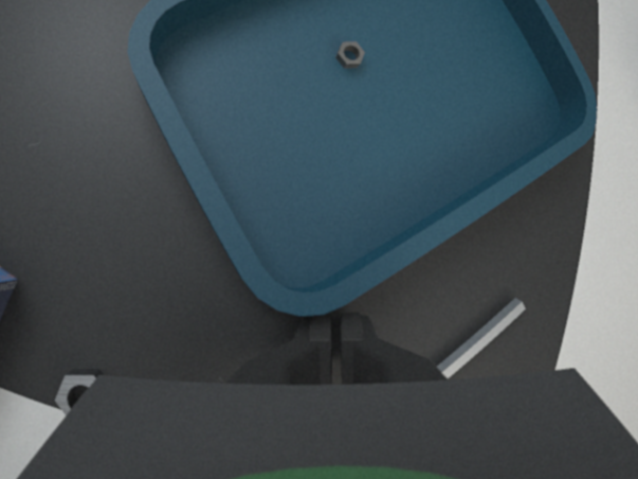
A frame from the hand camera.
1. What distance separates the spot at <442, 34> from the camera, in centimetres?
18.3
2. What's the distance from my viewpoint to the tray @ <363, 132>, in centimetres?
17.3
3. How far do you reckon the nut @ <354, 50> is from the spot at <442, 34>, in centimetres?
4.6
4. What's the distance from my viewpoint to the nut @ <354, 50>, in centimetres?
17.1
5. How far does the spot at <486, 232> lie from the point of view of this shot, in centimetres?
18.8
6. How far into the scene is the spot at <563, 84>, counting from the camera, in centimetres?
18.9
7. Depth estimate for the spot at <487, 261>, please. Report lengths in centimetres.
18.8
